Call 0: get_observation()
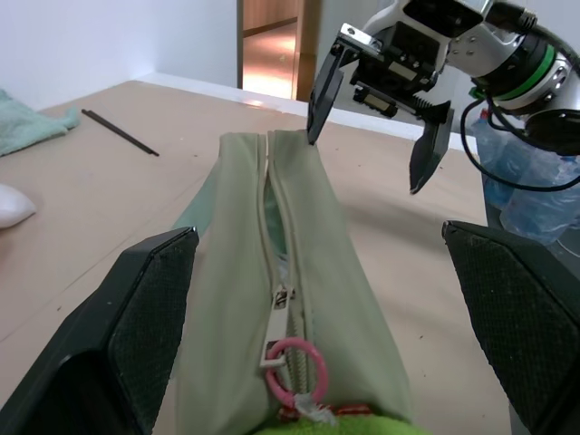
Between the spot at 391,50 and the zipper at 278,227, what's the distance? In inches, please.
5.9 in
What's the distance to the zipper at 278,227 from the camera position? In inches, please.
9.3 in
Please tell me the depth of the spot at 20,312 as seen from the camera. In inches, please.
11.6 in
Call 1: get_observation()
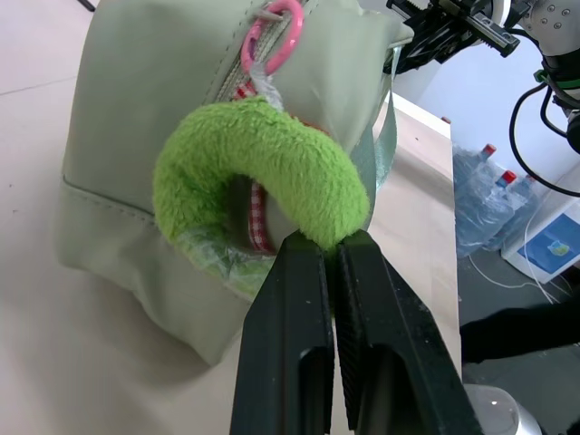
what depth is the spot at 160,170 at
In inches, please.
3.6 in
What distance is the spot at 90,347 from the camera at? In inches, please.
6.0 in
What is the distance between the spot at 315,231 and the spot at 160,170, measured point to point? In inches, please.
1.7 in
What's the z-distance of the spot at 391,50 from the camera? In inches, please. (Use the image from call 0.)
9.9 in
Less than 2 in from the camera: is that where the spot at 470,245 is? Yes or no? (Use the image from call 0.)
No
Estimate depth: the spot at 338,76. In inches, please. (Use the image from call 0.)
10.4 in
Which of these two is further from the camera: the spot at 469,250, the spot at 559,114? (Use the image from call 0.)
The spot at 559,114
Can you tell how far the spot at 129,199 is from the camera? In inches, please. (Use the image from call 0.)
16.8 in
